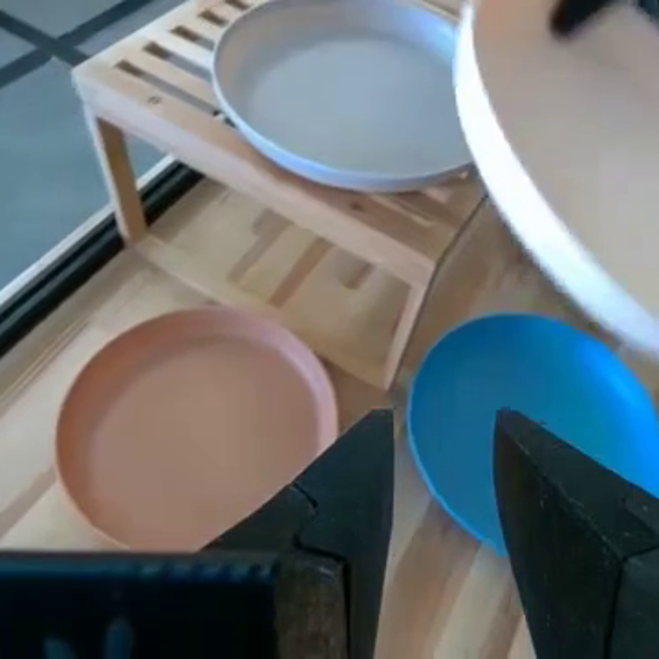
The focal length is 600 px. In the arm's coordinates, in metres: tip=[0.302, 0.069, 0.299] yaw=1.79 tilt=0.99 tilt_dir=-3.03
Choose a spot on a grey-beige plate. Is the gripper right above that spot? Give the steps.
Grey-beige plate: pixel (341, 99)
Spot straight below the gripper: below the image
Gap right in the image ≈ -0.027 m
Gap up in the image ≈ 0.295 m
Image right, in the arm's axes = (cos(yaw), sin(yaw)) = (cos(1.79), sin(1.79)) = (-0.217, 0.976)
Image up, in the arm's axes = (-sin(yaw), cos(yaw)) = (-0.976, -0.217)
Move = gap right × image right + gap up × image up = -0.027 × (-0.217, 0.976) + 0.295 × (-0.976, -0.217) = (-0.282, -0.090) m
New position = tip + move = (0.302, 0.069) + (-0.282, -0.090) = (0.020, -0.021) m
Length of the move = √((-0.282)² + (-0.090)²) = 0.296 m
Lined up (within 0.02 m)? 0.296 ≥ 0.02, so no
